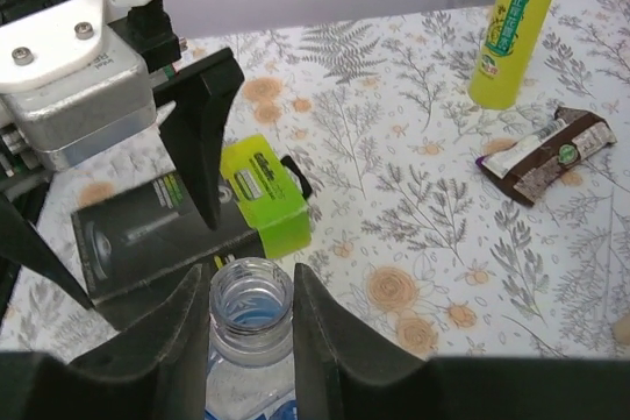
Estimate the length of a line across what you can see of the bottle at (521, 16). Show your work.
Physical size ~ 4.1 cm
Opposite edges: (494, 6), (541, 24)
Apparent size = sqrt((541 - 494)**2 + (24 - 6)**2) = 50 px
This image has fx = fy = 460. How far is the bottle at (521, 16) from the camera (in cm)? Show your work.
Depth = focal length * physical size / apparent size = 460 * 4.1 / 50 = 37.7 cm
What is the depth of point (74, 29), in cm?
13.7
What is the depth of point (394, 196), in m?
0.417
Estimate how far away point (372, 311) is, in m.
0.358
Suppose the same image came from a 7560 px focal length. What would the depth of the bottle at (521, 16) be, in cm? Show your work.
Depth = focal length * physical size / apparent size = 7560 * 4.1 / 50 = 619.9 cm
